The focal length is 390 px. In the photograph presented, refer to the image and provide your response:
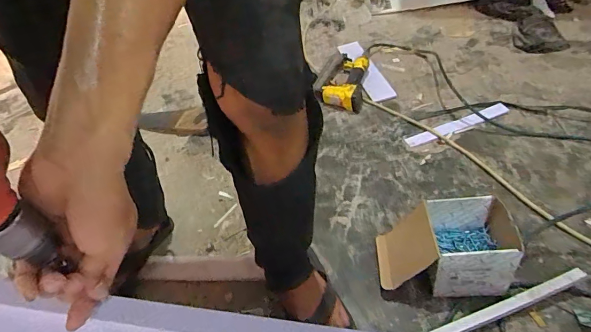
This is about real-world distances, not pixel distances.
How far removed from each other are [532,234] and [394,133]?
1.298 ft

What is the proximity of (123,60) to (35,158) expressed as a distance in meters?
0.08

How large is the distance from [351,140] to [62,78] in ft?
2.72

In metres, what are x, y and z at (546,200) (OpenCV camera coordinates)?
(0.542, 0.074, 0.839)

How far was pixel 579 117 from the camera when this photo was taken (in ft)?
3.35

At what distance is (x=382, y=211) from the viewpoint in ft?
2.80

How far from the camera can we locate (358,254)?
769 millimetres

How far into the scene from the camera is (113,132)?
0.25m

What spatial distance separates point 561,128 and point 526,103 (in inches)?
5.23

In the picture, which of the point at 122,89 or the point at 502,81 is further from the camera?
the point at 502,81

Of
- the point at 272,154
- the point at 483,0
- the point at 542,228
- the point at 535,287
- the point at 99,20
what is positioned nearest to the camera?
the point at 99,20

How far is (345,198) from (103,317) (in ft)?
2.09

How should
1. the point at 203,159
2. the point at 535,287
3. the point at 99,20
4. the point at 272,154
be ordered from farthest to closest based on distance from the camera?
the point at 203,159
the point at 535,287
the point at 272,154
the point at 99,20

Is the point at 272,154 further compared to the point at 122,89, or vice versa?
the point at 272,154

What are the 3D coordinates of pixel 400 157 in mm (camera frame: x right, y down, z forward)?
(259, -20, 960)

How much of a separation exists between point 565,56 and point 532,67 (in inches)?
6.33

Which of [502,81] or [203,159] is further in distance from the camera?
[502,81]

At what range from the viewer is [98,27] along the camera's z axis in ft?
0.82

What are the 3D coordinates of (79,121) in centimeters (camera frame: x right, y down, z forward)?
(-13.8, -2.8, 24.9)

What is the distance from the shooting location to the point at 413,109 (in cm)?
111.1

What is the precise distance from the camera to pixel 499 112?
1.07 m

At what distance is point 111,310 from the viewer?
311 mm

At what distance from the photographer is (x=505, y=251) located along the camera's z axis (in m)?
0.61
